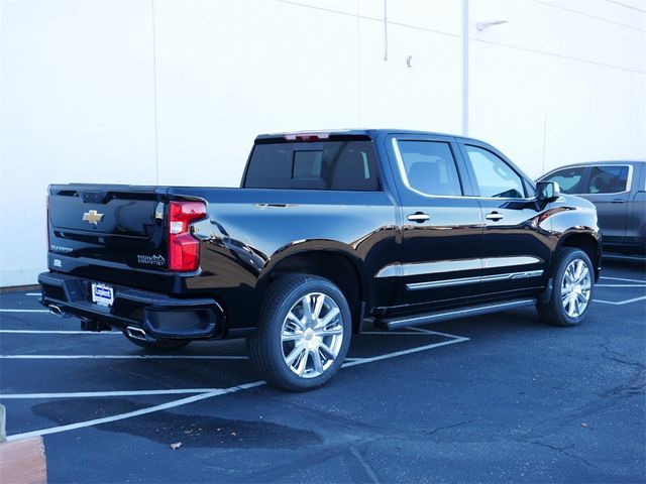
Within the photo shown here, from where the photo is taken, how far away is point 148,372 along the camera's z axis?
5953mm

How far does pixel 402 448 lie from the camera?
4.31 meters

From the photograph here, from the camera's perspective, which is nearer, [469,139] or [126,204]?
[126,204]

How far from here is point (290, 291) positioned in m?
5.21

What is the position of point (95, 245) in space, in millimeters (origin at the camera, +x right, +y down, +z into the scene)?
(-1625, 25, 5309)

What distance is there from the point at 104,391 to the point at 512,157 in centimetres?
1417

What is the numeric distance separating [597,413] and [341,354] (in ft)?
5.98

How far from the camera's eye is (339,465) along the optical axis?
4.06 meters

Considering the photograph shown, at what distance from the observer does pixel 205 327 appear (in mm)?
4840

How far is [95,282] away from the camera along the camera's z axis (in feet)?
17.5

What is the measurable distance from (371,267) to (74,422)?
7.98ft

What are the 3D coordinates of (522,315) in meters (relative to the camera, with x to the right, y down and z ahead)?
(2.26, 0.83, 8.45)

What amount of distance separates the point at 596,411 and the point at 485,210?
7.44 ft

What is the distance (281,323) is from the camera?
5.16m

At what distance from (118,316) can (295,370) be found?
129cm

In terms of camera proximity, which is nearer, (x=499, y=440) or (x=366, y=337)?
(x=499, y=440)

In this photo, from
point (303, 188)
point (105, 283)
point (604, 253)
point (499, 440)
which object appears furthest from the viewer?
point (604, 253)

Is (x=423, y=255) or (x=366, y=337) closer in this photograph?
(x=423, y=255)

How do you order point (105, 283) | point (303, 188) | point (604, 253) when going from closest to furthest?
point (105, 283)
point (303, 188)
point (604, 253)

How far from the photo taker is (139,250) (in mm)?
4910

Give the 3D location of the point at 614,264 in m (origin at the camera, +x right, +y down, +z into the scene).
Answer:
(5.14, 0.40, 13.12)

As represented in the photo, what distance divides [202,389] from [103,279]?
1077 millimetres

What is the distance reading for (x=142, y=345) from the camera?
6.50 m
